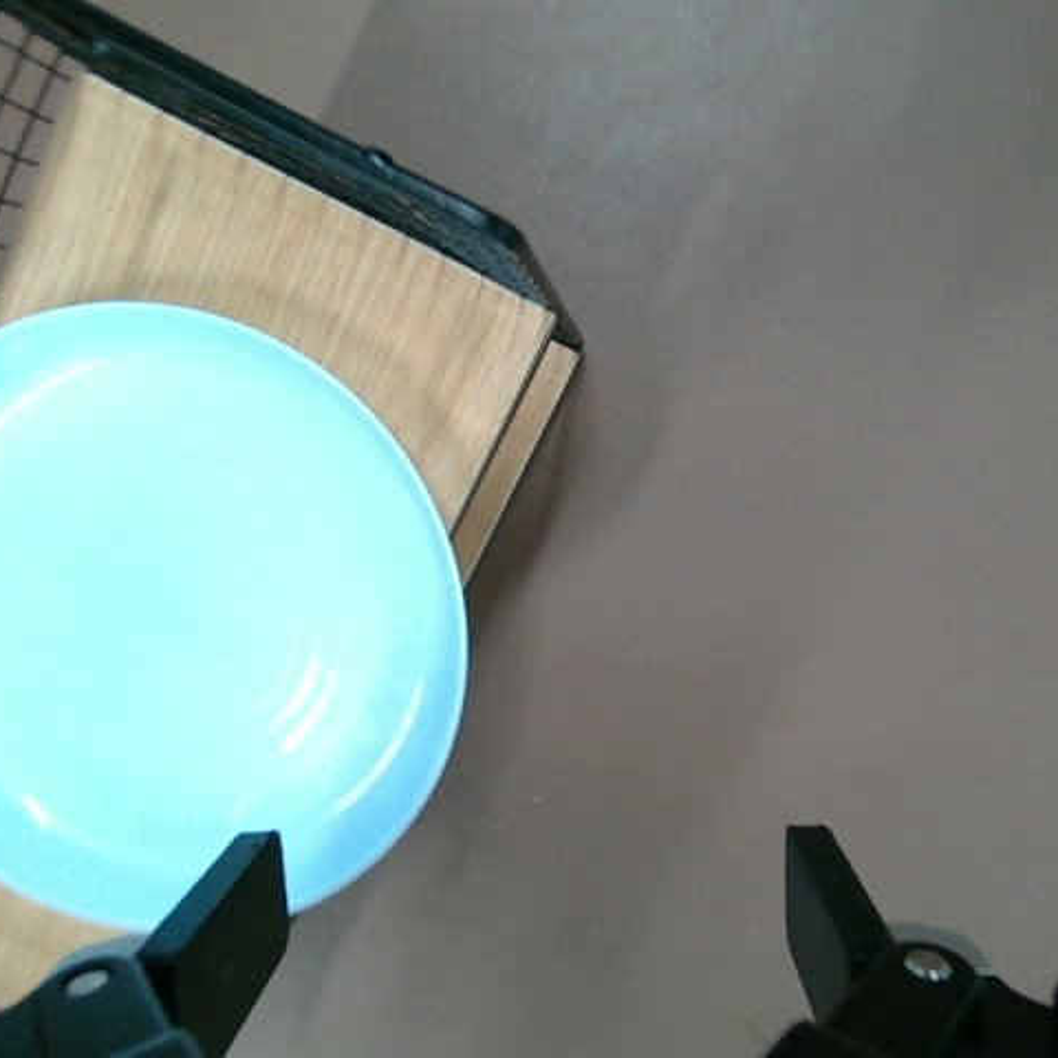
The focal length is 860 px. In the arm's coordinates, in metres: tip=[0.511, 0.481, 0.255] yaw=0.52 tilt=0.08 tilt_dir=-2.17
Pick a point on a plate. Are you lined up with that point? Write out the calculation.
Plate: pixel (146, 618)
Where the gripper would land: (601, 576)
Error right in the picture ≈ -0.124 m
Error up in the picture ≈ 0.023 m, ignoring height (the point only appears below the landing spot because of the viewpoint)
Picture right, in the arm's axes = (cos(yaw), sin(yaw)) = (cos(0.52), sin(0.52)) = (0.868, 0.497)
Picture up, in the arm's axes = (-sin(yaw), cos(yaw)) = (-0.497, 0.868)
Move = error right × picture right + error up × picture up = -0.124 × (0.868, 0.497) + 0.023 × (-0.497, 0.868) = (-0.119, -0.042) m
Target = tip + move = (0.511, 0.481) + (-0.119, -0.042) = (0.392, 0.439) m
Distance to move = √((-0.119)² + (-0.042)²) = 0.126 m
Lined up (within 0.02 m)? 0.126 ≥ 0.02, so no
